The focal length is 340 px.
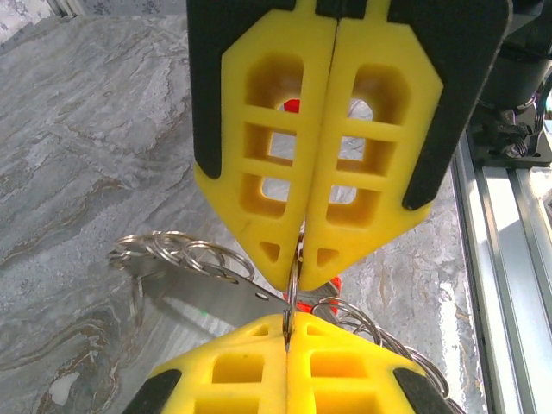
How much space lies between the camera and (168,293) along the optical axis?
28.1 centimetres

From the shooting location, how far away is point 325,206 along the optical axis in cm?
7.5

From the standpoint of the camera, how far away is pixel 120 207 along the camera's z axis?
34.3 centimetres

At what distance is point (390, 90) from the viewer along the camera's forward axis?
0.067 m

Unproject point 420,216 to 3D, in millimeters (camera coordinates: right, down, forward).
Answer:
(31, 2, 74)

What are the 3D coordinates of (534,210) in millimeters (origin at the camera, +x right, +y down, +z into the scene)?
(224, 2, 295)

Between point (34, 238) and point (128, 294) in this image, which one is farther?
point (34, 238)

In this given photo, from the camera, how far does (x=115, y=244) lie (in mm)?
316

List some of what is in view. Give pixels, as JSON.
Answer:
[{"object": "keyring", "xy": [293, 289]}]

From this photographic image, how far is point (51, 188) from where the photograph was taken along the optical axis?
369 mm

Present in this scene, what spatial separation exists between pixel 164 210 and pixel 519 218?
327mm

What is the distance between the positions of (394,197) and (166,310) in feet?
0.815

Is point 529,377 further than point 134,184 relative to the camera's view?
No

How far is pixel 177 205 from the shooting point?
13.25 inches

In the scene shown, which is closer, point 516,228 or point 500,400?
point 500,400

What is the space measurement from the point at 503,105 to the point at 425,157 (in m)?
0.361

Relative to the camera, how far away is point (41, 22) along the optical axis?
0.635m

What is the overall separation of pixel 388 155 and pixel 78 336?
292 millimetres
